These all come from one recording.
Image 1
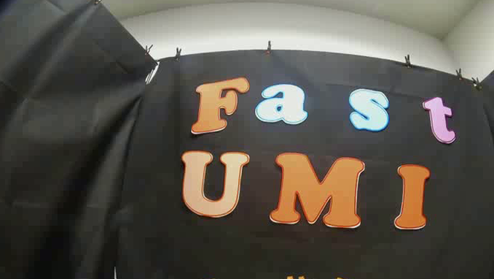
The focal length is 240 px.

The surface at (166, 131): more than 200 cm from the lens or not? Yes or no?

no

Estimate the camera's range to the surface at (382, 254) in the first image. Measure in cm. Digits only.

68.8

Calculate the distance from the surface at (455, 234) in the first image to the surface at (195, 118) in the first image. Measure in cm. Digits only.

135.2

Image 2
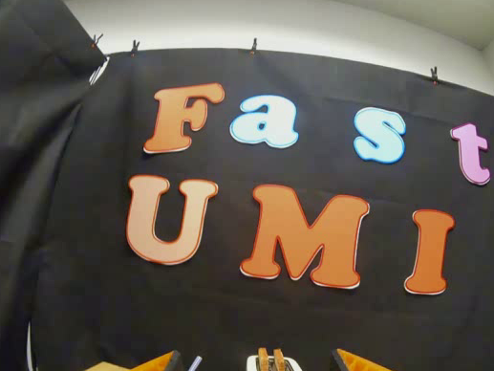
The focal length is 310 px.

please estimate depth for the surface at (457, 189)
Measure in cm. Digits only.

93.4

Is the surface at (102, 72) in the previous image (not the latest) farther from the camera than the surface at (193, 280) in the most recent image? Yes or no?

yes

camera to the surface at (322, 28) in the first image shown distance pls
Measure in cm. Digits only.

186.2

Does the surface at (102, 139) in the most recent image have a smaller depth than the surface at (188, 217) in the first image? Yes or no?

no

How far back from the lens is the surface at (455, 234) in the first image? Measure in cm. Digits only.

65.5

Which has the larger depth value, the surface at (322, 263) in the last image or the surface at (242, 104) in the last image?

surface at (242, 104) in the last image

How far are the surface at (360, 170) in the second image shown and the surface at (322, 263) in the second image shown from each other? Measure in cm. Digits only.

36.5

